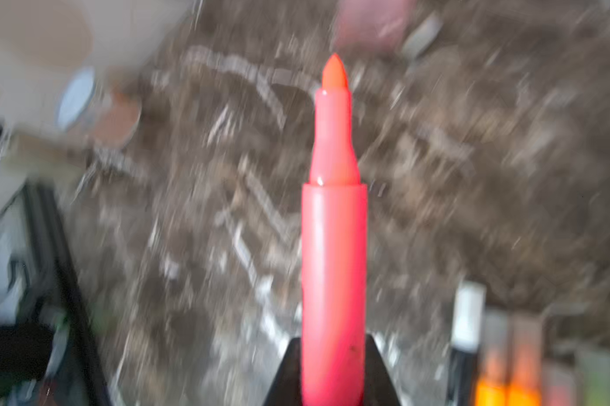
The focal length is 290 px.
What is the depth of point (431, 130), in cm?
23.5
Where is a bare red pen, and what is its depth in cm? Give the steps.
Pixel: (325, 300)
Edges: (302, 251), (366, 252)
Apparent size = sqrt((366 - 302)**2 + (252 - 251)**2) = 64 px
Real size ~ 1.5 cm
Depth = focal length * real size / apparent size = 290 * 1.5 / 64 = 6.8 cm
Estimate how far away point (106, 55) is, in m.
0.472
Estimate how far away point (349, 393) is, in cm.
6.3
